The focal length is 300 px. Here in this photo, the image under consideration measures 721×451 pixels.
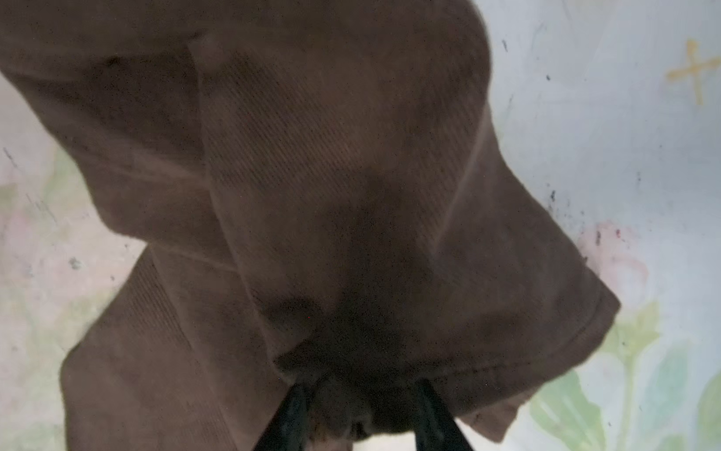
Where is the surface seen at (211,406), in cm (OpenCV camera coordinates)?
(-6.1, 6.9, 12.1)

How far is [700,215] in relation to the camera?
137mm

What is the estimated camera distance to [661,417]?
14.1 centimetres

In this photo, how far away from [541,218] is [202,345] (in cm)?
14.6

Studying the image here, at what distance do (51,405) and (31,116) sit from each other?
109mm

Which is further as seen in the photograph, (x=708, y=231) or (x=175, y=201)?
(x=708, y=231)

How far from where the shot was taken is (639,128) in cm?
13.2

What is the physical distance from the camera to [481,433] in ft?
0.427

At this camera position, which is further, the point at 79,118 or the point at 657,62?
the point at 657,62

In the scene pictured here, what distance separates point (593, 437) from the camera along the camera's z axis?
5.46 inches

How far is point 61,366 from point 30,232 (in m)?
0.052

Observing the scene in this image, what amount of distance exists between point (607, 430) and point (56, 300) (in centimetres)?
24.6

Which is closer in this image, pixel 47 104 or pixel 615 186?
pixel 47 104

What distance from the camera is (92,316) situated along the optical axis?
12.0cm

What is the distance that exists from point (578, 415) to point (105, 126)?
226 millimetres

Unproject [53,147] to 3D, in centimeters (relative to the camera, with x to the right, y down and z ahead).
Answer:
(-12.1, -2.9, 11.5)

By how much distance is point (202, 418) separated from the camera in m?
0.121

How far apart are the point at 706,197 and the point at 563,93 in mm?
81

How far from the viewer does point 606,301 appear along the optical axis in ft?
0.425

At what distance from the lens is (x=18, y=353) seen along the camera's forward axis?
0.119 m

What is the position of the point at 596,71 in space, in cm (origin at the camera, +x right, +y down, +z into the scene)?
(10.1, -6.2, 12.9)
